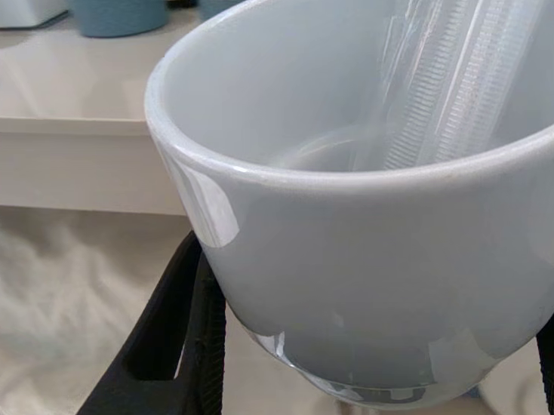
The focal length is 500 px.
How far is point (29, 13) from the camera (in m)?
0.634
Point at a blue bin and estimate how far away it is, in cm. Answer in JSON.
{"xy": [113, 13], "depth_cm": 58.7}
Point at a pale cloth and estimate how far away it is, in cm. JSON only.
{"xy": [50, 272], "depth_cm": 77.0}
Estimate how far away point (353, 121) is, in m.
0.131
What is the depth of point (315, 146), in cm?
13.1
